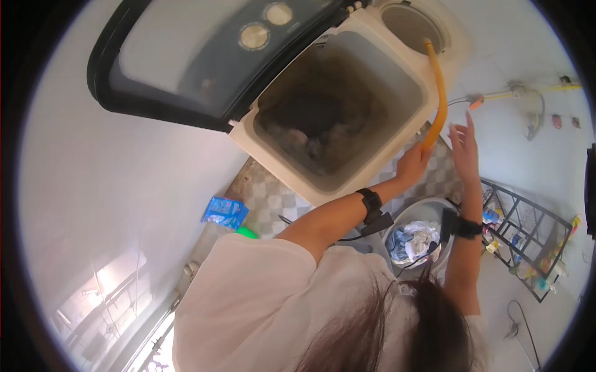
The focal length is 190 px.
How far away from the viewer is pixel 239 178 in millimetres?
1350

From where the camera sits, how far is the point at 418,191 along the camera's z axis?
130.9 cm

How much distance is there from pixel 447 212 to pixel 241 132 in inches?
19.48

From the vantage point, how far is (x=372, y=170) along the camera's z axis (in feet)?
1.517

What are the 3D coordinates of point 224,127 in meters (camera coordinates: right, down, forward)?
(-0.203, -0.153, 0.407)

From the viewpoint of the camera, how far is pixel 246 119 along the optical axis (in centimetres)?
42.7

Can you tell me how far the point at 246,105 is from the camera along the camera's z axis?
40.3cm

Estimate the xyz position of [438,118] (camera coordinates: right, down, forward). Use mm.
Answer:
(290, -163, 333)

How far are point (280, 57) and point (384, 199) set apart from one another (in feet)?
1.296

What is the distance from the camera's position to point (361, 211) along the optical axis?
350 millimetres

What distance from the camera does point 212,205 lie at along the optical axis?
1.204m

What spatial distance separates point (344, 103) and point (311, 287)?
2.643 feet

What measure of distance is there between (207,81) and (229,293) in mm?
412

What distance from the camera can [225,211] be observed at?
1.289 m

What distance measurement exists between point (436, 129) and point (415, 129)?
9.2 centimetres

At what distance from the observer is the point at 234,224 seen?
1.439m

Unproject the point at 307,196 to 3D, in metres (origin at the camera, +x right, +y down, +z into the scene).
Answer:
(-0.005, 0.013, 0.467)
